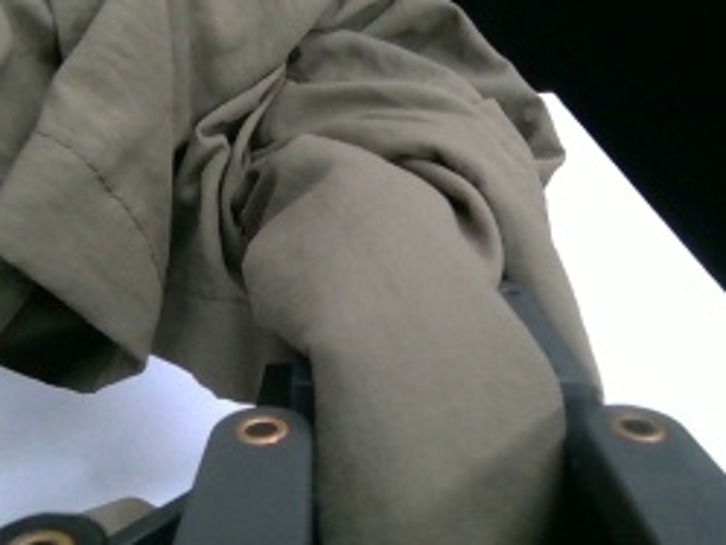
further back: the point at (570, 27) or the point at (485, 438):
the point at (570, 27)
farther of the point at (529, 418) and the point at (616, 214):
the point at (616, 214)
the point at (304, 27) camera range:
14.4 cm
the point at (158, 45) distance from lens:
11.1 cm
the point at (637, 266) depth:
41.7 cm
